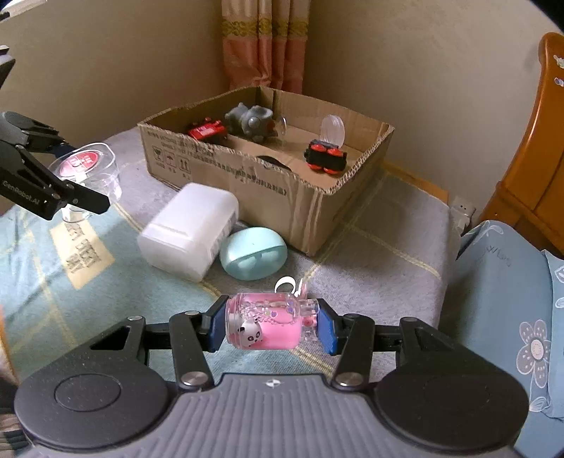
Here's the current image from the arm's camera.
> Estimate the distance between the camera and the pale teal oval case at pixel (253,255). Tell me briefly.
Its depth is about 8.6 inches.
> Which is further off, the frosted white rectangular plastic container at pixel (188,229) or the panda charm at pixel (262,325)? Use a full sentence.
The farther one is the frosted white rectangular plastic container.
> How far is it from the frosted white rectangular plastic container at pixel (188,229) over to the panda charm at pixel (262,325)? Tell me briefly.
Around 4.7 inches, point to point.
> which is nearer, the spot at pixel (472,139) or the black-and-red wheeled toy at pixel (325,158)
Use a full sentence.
It looks like the black-and-red wheeled toy at pixel (325,158) is nearer.
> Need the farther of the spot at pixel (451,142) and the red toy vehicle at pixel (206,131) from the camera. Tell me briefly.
The spot at pixel (451,142).
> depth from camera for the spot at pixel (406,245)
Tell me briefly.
Looks like 10.6 inches.
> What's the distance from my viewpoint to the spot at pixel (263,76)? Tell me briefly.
Roughly 25.2 inches.
